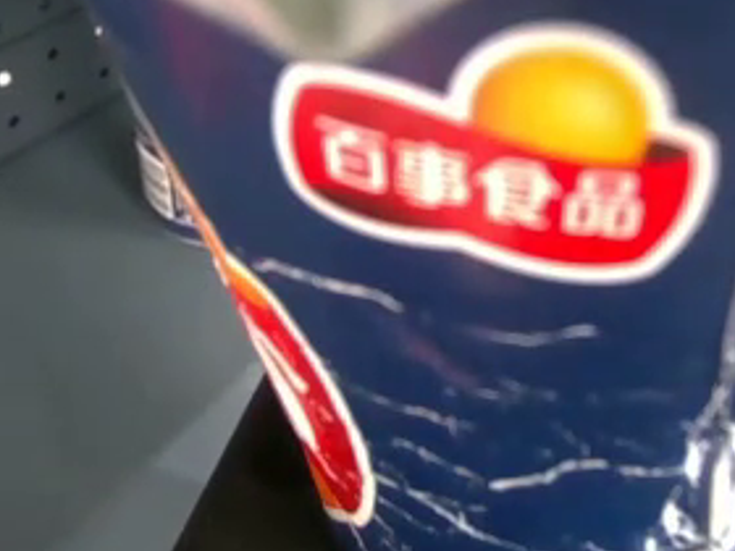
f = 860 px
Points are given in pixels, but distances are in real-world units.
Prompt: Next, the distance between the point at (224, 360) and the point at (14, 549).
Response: 9.8 cm

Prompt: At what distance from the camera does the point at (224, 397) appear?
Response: 33.6 cm

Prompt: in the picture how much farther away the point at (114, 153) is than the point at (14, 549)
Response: 11.7 cm

